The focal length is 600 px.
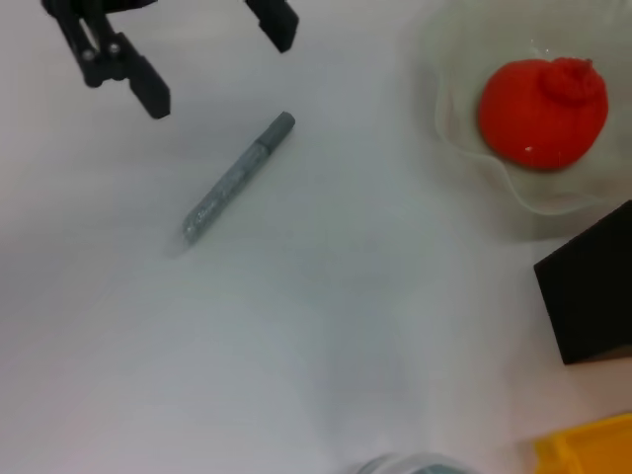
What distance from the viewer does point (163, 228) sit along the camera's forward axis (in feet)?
1.264

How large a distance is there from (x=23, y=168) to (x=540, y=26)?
0.401 meters

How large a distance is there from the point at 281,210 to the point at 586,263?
0.640 ft

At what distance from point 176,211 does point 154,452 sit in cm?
14.8

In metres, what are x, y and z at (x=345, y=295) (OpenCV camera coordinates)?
(0.015, 0.037, 0.390)

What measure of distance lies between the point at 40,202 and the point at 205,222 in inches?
4.03

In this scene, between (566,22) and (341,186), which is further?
(566,22)

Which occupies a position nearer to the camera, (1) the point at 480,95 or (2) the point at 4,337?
(2) the point at 4,337

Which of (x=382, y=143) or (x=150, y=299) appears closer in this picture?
(x=150, y=299)

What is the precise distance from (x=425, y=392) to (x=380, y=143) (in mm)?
181

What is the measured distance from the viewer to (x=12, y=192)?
37.7 centimetres

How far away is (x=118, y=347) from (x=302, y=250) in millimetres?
128

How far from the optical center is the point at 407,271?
1.329ft

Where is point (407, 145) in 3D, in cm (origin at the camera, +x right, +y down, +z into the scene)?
(6.3, -6.9, 44.6)

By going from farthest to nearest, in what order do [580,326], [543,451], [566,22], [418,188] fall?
[566,22], [418,188], [580,326], [543,451]

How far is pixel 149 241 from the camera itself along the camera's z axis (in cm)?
38.0

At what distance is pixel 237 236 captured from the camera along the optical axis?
39.3 cm

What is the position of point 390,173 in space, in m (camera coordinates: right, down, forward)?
(0.049, -0.048, 0.433)

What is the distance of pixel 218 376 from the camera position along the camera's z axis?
1.167ft

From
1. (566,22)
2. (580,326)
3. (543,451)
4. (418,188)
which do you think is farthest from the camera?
(566,22)

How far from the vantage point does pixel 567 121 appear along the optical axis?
41.5 cm

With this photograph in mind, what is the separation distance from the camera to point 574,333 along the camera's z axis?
386 millimetres

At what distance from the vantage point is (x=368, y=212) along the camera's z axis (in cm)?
41.7
